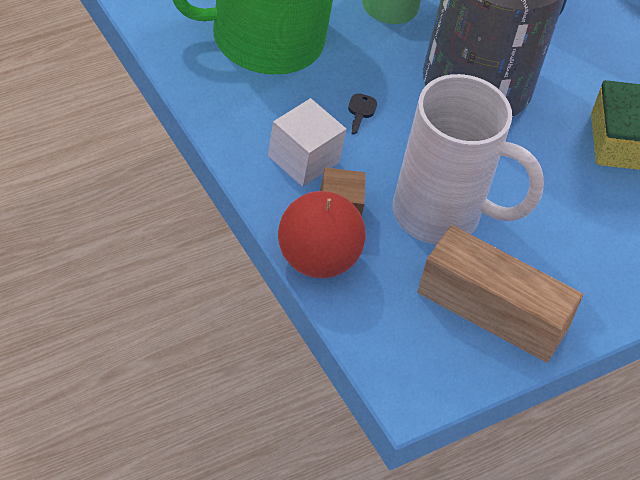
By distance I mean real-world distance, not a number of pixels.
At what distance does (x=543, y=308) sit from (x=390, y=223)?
0.143 m

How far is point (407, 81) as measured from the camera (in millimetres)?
1312

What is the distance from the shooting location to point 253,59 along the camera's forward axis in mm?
1287

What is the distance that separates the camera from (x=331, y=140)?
121.5 centimetres

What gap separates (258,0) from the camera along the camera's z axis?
1.240 m

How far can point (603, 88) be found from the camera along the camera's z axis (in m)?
1.282

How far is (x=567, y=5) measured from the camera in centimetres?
139.0

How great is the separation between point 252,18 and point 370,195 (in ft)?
0.526

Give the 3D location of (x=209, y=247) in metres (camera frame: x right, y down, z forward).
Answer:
(-0.147, 0.010, 2.246)

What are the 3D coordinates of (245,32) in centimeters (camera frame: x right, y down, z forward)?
(-5.6, -15.6, 127.0)

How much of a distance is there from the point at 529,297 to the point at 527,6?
0.697ft

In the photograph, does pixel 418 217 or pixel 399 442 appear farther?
pixel 418 217

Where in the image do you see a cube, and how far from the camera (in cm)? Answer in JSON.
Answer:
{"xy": [306, 142], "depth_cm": 120.7}

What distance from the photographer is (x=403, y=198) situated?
1.202 meters

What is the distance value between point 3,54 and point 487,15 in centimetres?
134.2

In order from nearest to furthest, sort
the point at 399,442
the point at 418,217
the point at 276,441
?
the point at 399,442, the point at 418,217, the point at 276,441

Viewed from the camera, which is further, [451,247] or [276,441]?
[276,441]

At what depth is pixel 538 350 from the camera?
1155 mm

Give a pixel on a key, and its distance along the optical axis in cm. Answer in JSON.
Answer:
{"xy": [361, 109], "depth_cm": 128.2}
